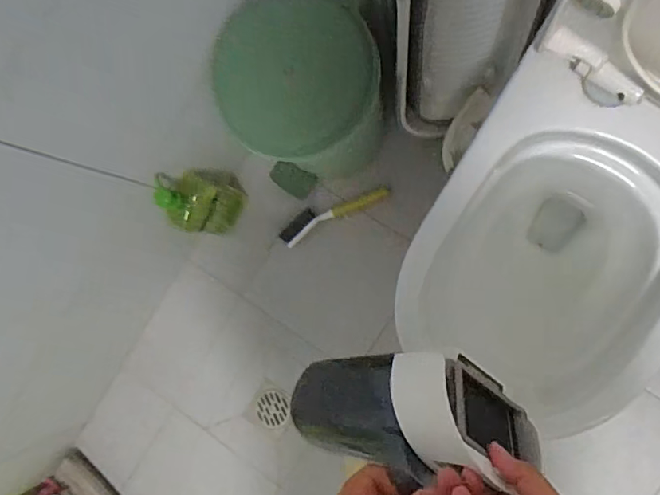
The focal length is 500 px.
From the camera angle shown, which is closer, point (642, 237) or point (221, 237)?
point (642, 237)

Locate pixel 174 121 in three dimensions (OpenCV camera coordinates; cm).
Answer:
(-29.2, -23.5, 95.3)

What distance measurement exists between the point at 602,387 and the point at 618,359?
5.8 cm

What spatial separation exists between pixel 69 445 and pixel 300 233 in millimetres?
702

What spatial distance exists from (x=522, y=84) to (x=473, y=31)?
27.3 centimetres

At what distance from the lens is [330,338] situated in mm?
1088

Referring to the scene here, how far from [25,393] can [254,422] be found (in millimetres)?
460

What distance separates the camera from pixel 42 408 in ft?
3.22

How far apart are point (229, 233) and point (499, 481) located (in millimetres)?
857

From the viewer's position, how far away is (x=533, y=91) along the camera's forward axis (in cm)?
61.6

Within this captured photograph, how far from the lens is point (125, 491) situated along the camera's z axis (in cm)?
114.2

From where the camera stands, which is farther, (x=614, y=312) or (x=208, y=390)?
(x=208, y=390)

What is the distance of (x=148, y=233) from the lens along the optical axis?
1.05 metres

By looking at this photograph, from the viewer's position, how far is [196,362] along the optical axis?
3.768ft

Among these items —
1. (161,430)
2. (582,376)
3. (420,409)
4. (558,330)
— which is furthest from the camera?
(161,430)

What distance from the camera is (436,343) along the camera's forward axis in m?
0.70

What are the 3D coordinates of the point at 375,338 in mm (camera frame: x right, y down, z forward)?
(100, 197, 1068)

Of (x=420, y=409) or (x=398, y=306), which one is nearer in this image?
(x=420, y=409)

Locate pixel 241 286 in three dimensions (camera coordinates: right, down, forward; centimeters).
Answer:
(-19.9, 8.9, 112.2)

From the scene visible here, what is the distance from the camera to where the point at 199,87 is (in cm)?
93.3

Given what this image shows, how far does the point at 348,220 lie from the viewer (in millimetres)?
1062

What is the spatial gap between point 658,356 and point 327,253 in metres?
0.64

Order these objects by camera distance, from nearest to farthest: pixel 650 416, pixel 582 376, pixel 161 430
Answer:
pixel 582 376
pixel 650 416
pixel 161 430
